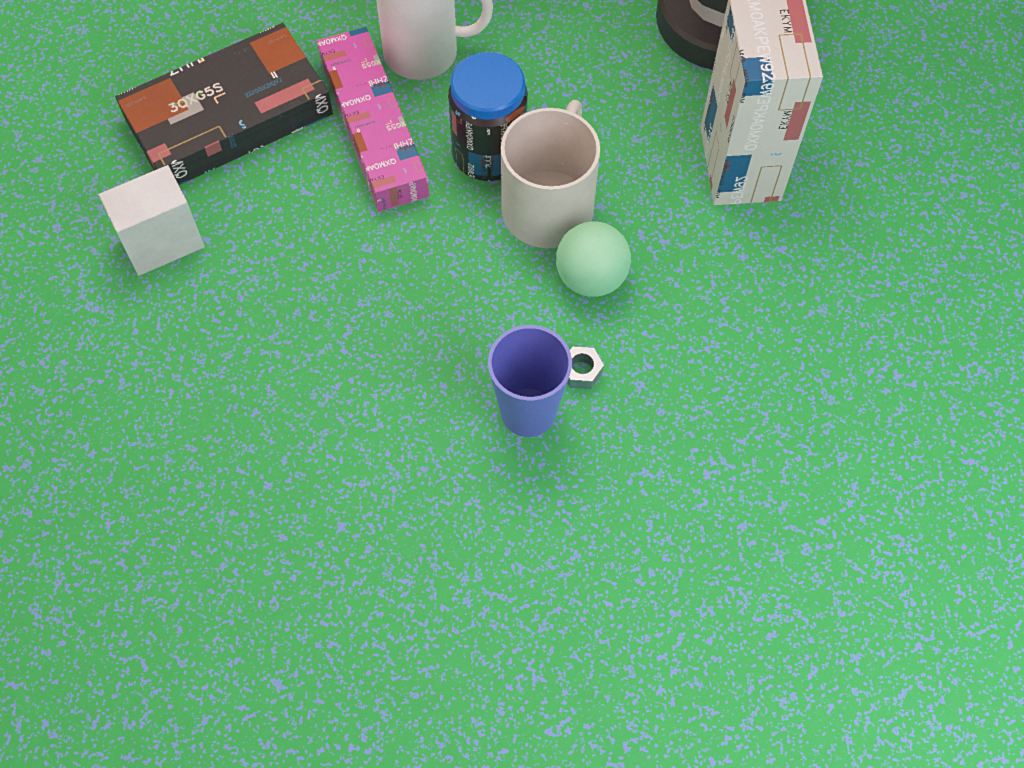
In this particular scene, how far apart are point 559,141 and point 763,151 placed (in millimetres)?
184

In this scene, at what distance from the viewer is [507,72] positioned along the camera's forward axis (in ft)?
3.798

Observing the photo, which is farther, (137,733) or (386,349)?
(386,349)

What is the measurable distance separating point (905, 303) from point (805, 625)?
0.321m

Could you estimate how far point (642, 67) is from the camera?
1.299 m

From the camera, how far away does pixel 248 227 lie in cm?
121.6

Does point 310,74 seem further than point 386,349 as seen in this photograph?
Yes

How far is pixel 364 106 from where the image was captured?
1.235 metres

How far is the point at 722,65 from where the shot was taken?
1.147 meters

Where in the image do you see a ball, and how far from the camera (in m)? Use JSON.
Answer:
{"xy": [593, 259], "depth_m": 1.130}

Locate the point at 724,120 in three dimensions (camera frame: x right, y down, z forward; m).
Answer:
(0.188, -0.233, 1.154)

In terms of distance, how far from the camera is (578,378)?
1.130 m

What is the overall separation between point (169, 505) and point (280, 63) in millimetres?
444

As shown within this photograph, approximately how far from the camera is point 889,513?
3.592 ft

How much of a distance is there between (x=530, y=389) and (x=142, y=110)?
45.8 cm

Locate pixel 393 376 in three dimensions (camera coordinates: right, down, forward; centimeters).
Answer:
(-10.4, -0.7, 114.9)

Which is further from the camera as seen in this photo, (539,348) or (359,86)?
(359,86)

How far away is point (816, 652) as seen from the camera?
104.3 cm
